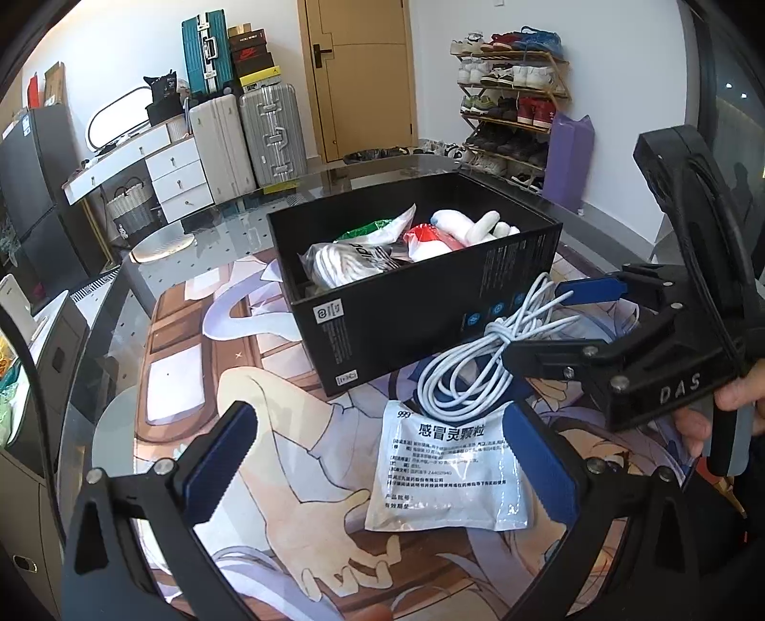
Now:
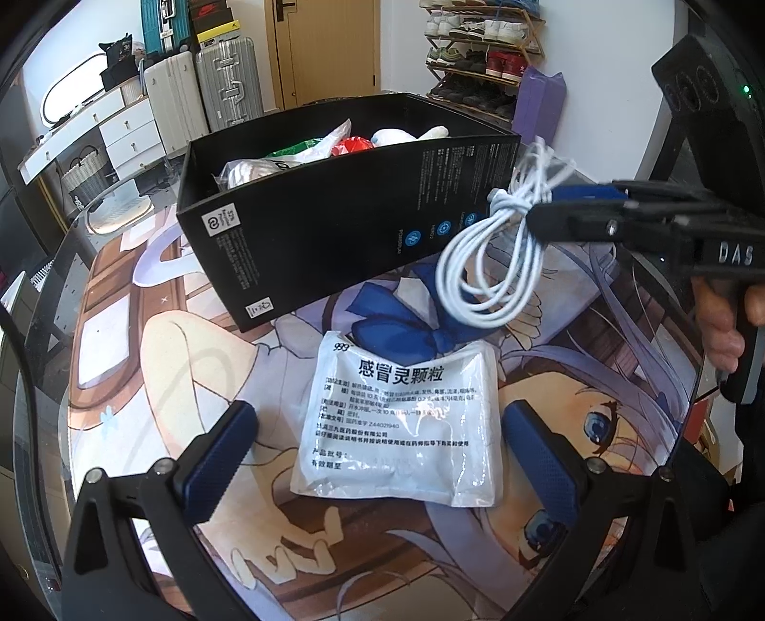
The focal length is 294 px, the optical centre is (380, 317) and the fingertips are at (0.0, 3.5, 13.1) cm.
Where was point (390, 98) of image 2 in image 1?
[444, 178]
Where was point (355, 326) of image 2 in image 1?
[416, 392]
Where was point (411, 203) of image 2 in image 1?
[475, 292]
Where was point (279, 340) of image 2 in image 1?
[352, 402]
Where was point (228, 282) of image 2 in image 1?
[324, 357]
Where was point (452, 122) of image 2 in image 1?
[501, 206]
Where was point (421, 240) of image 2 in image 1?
[479, 320]
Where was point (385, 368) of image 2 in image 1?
[440, 429]
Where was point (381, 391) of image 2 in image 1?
[437, 447]
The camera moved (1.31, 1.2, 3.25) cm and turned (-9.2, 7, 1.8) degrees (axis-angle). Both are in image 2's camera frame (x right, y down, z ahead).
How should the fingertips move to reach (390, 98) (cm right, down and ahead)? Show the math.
In image 1: (444, 178)
Lens distortion: too large to triangulate
Depth: about 18.5 cm
Right of the camera: about 0.8 cm
Down from the camera: about -17.3 cm
From the fingertips = (right, down, depth) - fingertips = (0.8, -17.3, 18.5) - (0.0, 3.5, 13.1) = (0.8, -20.8, 5.4) cm
Between the fingers? no
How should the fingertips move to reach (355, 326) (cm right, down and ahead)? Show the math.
In image 1: (416, 392)
Lens distortion: small
With the camera's turn undone = (416, 392) rotated by (9.2, -7, -1.8) degrees = (381, 342)
Shift in x = 381 - 355 = 26 px
Pixels from centre = 381 - 380 = 1 px
Depth = (focal length * move right - pixels from centre * move ahead) / shift = (294 * 1.31 - 1 * 3.25) / 26 = (385.14 - 3.25) / 26 = 381.89 / 26 = 14.7 cm
Right of the camera = (x - centre x) * depth / focal length = (355 - 380) * 14.7 / 294 = -1.2 cm
Down from the camera = (y - centre y) * depth / focal length = (326 - 317) * 14.7 / 294 = 0.4 cm
From the fingertips = (right, down, depth) - fingertips = (-1.2, 0.4, 14.7) - (0.0, 3.5, 13.1) = (-1.2, -3.1, 1.6) cm
Between the fingers? no
